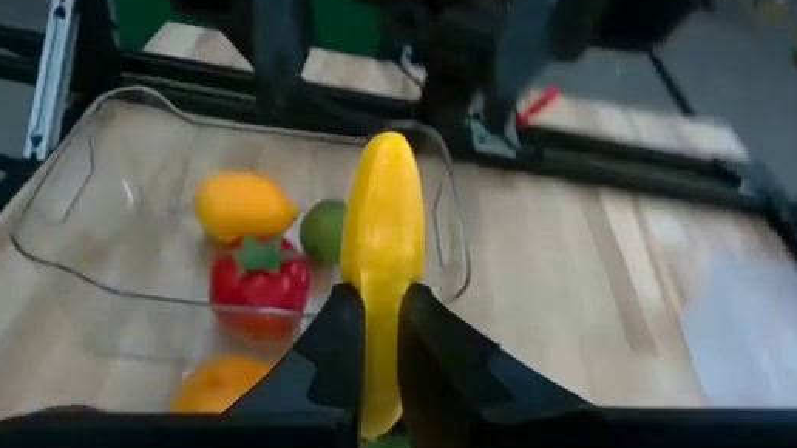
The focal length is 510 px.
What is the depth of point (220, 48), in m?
0.63
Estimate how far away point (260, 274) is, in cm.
31.5
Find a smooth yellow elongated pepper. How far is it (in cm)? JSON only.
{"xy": [382, 255], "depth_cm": 10.0}
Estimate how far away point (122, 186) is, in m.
0.44
